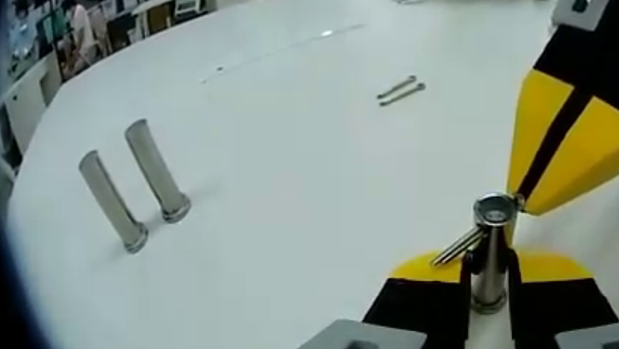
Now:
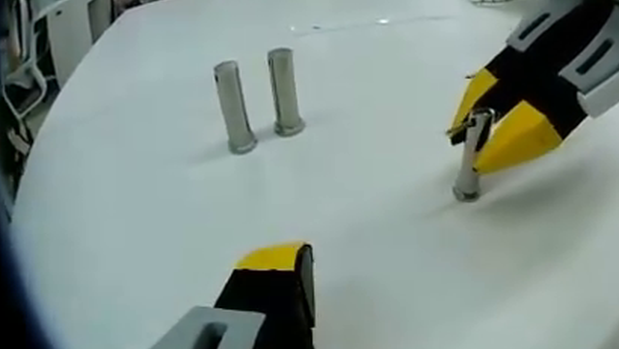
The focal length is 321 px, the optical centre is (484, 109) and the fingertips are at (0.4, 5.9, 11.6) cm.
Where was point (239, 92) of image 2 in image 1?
[108, 182]
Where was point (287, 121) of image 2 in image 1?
[168, 204]
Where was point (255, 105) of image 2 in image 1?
[133, 190]
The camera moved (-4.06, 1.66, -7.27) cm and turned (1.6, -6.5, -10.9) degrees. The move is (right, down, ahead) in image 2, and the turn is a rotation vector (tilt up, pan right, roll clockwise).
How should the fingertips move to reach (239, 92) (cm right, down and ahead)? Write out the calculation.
Same point in image 1: (108, 182)
Lens distortion: too large to triangulate
Depth by eye ≈ 17.2 cm
Right of the camera ≈ -16.7 cm
Down from the camera ≈ -1.2 cm
Offset = (right, down, depth) - fingertips = (-16.7, -1.2, 17.2) - (0.4, 5.9, 11.6) = (-17.1, -7.1, 5.6) cm
Between the fingers? no
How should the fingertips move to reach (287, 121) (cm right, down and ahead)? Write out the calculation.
Same point in image 1: (168, 204)
Lens distortion: too large to triangulate
Depth by eye ≈ 21.2 cm
Right of the camera ≈ -15.1 cm
Down from the camera ≈ 0.9 cm
Offset = (right, down, depth) - fingertips = (-15.1, 0.9, 21.2) - (0.4, 5.9, 11.6) = (-15.5, -5.0, 9.6) cm
Between the fingers? no
